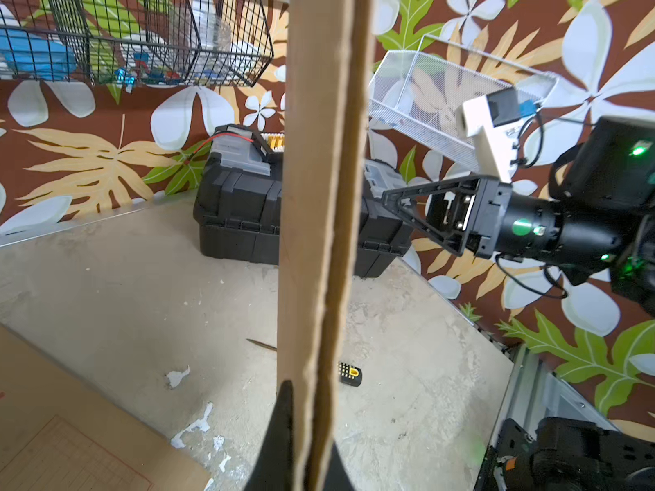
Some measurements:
Is it the spot at pixel (520,381) or the spot at pixel (491,251) that's closer to the camera? Answer: the spot at pixel (491,251)
How far is it from the spot at pixel (206,122) over to the spot at pixel (491,251)? [millimeters] Answer: ~571 mm
What's the range from the camera to the spot at pixel (574,245)? [millimeters] Answer: ~268 mm
Between the spot at pixel (40,307) and the spot at pixel (207,189), how far is it? [millimeters] Answer: ~282 mm
Distance from camera to the spot at pixel (206,122): does it exceed 340 mm? Answer: yes
How far from the spot at pixel (520,381) is the spot at pixel (574,245)? [millimeters] Answer: ~454 mm
Looking at this photo, what's the depth of the spot at pixel (207,189)? [millimeters] Answer: ~409 mm
